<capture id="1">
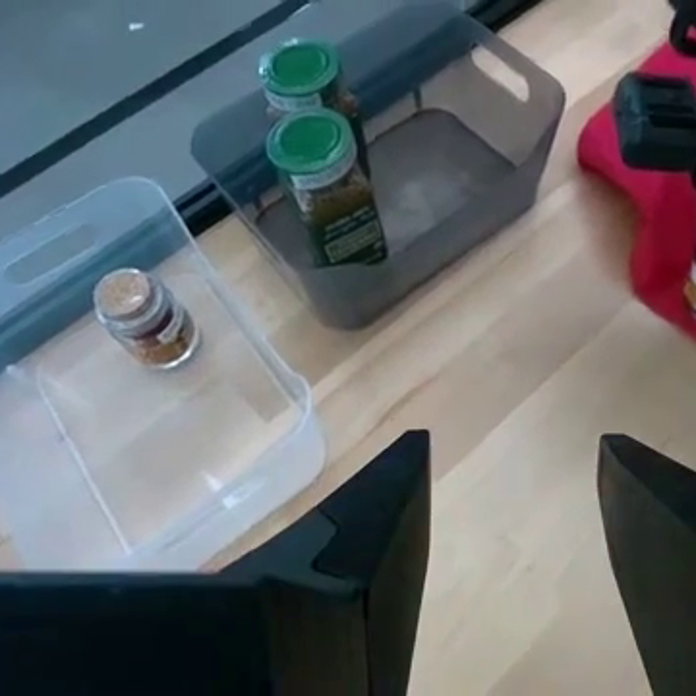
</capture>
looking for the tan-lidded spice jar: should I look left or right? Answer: left
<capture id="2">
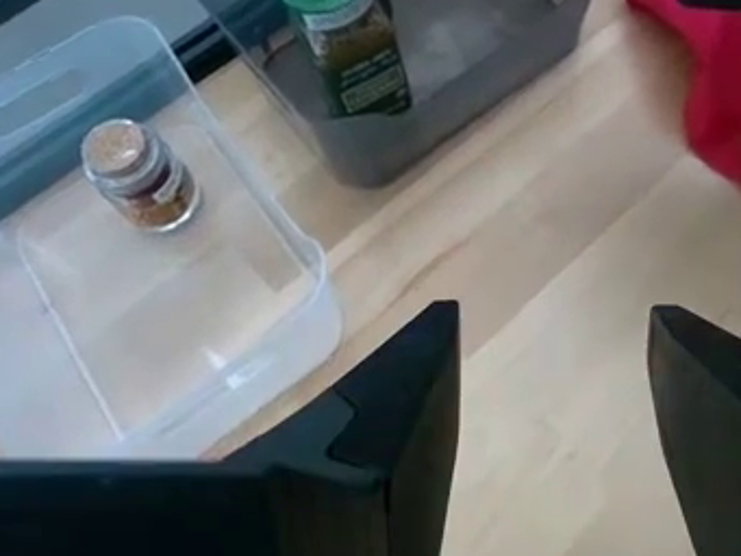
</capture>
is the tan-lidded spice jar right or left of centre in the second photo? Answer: left
